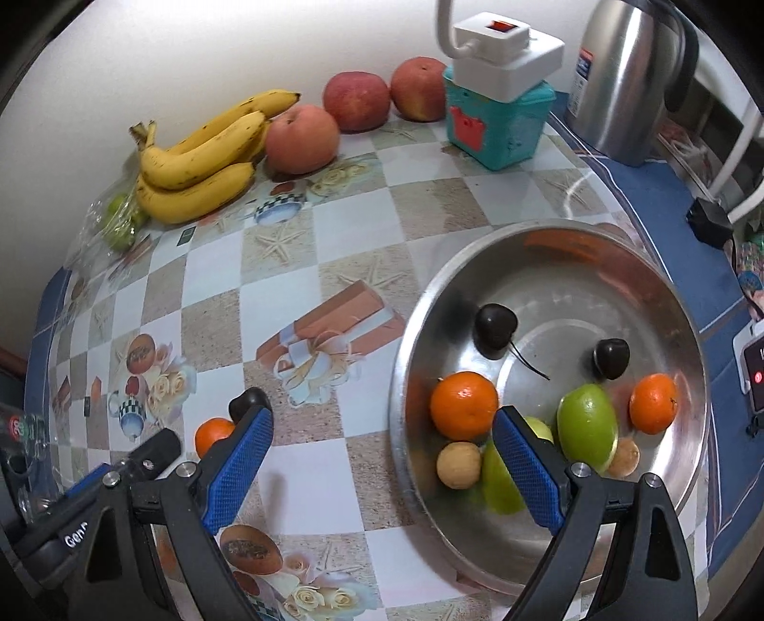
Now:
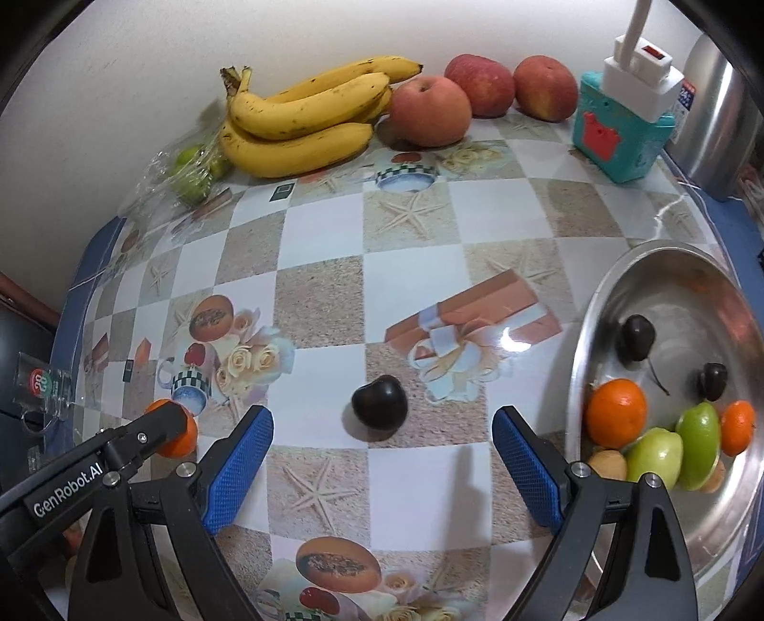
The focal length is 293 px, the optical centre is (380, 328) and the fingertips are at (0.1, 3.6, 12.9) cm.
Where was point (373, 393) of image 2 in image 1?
[241, 403]
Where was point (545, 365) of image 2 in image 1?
[389, 365]
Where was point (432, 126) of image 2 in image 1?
[297, 156]
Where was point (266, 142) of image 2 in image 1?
[170, 191]
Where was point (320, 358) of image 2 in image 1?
[213, 379]
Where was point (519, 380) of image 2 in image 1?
[366, 381]
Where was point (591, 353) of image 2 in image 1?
[422, 349]
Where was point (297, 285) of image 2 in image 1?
[195, 320]
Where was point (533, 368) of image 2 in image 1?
[379, 369]
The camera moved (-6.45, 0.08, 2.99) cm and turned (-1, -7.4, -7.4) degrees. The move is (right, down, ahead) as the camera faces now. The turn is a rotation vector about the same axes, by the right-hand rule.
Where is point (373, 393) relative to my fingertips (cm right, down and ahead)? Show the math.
In image 1: (241, 403)
Lens distortion: too large to triangulate
Depth by eye ≈ 13.7 cm
Right of the camera = (x - centre x) · depth / focal length = (373 - 380) · 13.7 / 293 = -0.3 cm
Down from the camera = (y - centre y) · depth / focal length = (393 - 328) · 13.7 / 293 = 3.0 cm
Offset = (right, down, depth) - fingertips = (-0.3, 3.0, 13.7) - (0.1, 3.6, 12.9) = (-0.4, -0.6, 0.8) cm
Would closing now pinch that exact spot? maybe
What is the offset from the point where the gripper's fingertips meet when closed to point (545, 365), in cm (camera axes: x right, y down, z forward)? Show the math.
In image 1: (389, 365)
Lens distortion: too large to triangulate
Depth by eye ≈ 14.3 cm
Right of the camera ≈ 9.1 cm
Down from the camera ≈ 2.0 cm
Offset = (right, down, depth) - fingertips = (9.1, 2.0, 14.3) - (0.1, 3.6, 12.9) = (9.0, -1.6, 1.4) cm
Would closing now pinch that exact spot? no
